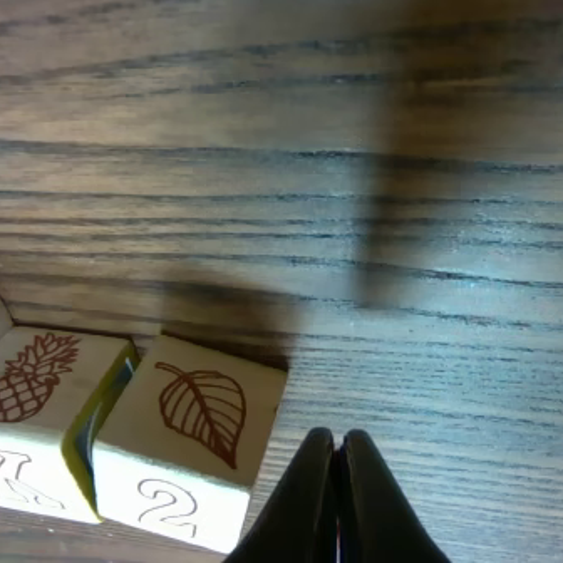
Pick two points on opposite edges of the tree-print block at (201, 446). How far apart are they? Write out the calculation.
Physical size ~ 2.9 cm
Edges: (109, 418), (258, 464)
Size in pixels = sqrt((258 - 109)**2 + (464 - 418)**2) = 156 px
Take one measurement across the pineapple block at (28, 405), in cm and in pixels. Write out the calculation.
Physical size ~ 3.8 cm
Edges: (5, 506), (46, 331)
Size in pixels = sqrt((46 - 5)**2 + (506 - 331)**2) = 180 px
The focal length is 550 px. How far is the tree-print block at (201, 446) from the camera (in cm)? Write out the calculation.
Distance from the camera = focal length * physical size / size in pixels = 550 * 2.9 / 156 = 10.2 cm
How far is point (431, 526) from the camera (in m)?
0.150
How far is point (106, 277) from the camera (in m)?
0.113
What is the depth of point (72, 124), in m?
0.092
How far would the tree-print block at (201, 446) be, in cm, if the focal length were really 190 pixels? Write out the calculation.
Distance from the camera = focal length * physical size / size in pixels = 190 * 2.9 / 156 = 3.5 cm
